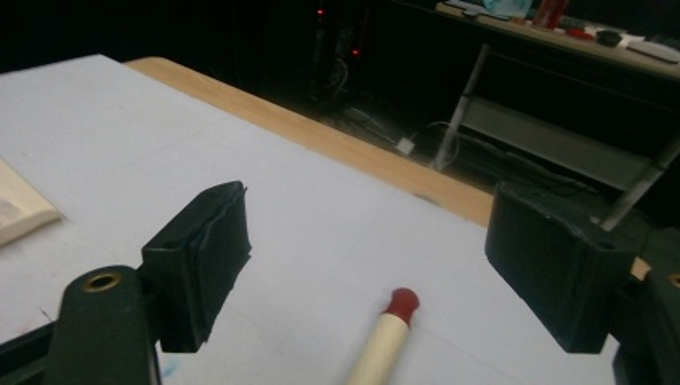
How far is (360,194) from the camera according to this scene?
37.3 centimetres

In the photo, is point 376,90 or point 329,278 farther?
point 376,90

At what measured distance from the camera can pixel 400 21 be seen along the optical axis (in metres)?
1.646

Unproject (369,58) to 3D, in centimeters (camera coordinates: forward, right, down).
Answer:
(186.9, 16.7, -72.6)

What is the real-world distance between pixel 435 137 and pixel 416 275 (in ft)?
4.984

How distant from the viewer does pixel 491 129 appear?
1.526m

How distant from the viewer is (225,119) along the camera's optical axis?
45.3 cm

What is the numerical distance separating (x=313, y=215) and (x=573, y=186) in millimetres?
1791

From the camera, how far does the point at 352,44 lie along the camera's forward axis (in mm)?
1857

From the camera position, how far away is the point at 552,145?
4.748 ft

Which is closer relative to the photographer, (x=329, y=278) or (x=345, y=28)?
(x=329, y=278)

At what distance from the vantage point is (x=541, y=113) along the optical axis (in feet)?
4.645

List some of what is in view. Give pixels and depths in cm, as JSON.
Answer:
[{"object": "brush", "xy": [385, 337], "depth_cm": 22.6}]

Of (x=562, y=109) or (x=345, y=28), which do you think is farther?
(x=345, y=28)

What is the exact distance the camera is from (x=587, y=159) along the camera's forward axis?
55.32 inches

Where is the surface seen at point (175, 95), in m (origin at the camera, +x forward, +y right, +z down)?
(0.484, -0.227, -0.137)

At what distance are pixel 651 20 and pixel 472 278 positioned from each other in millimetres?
1600

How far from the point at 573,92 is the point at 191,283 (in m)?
1.617
